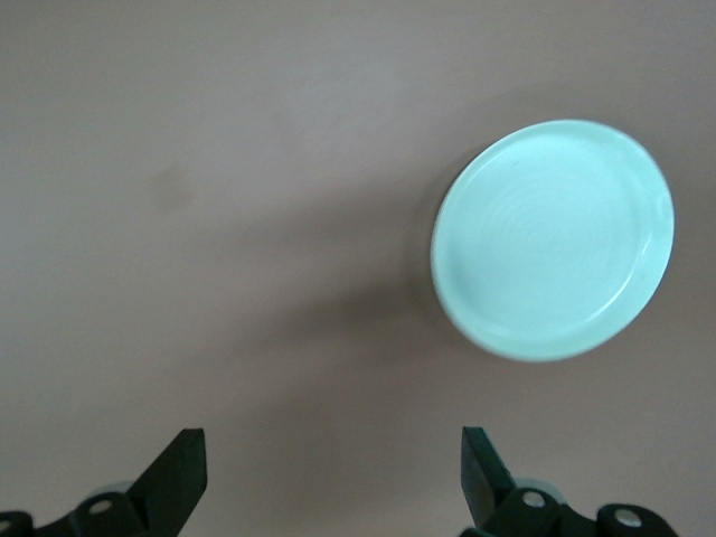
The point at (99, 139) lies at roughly 31.0 centimetres from the camera.
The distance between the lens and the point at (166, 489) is 12.0 centimetres.
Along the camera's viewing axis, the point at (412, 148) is 31.8 centimetres out.
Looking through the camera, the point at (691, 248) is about 34.3 centimetres away.
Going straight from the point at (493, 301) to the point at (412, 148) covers 13.7 centimetres.
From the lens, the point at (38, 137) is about 30.8 centimetres away.
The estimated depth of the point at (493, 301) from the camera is 34.8 centimetres.
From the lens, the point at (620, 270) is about 34.3 centimetres away.
